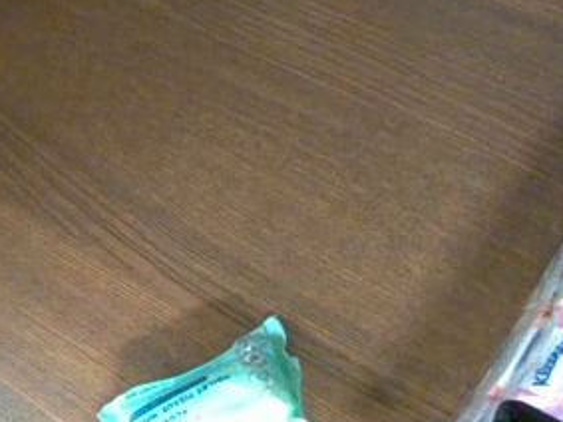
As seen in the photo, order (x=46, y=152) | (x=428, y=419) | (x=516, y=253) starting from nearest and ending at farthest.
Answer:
(x=428, y=419)
(x=516, y=253)
(x=46, y=152)

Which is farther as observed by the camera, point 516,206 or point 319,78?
point 319,78

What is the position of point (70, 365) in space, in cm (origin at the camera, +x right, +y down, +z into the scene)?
(-13.2, 9.7, 38.9)

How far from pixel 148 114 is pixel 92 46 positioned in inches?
2.81

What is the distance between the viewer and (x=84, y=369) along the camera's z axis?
0.388 meters

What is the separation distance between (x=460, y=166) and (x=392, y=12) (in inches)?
4.57

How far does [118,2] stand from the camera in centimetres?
46.3

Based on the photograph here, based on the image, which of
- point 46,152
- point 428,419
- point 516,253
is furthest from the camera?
point 46,152

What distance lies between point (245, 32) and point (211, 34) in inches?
0.93

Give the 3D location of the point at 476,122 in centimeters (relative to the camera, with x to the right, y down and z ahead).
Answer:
(11.8, -5.5, 42.8)

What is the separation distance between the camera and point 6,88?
44.5 centimetres

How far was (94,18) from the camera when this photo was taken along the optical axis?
0.460m

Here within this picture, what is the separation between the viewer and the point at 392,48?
445 millimetres

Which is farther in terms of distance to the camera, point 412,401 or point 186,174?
point 186,174

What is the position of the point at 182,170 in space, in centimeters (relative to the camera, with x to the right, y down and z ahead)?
(-6.7, -2.7, 42.4)

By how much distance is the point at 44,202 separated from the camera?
0.420 m

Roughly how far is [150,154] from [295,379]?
0.176 metres

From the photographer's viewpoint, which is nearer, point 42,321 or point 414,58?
point 42,321

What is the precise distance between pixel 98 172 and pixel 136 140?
0.110 ft

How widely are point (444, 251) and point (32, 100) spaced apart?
11.57 inches

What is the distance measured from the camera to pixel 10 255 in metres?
0.409

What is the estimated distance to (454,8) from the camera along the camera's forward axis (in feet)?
1.482

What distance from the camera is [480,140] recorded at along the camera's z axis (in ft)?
1.393
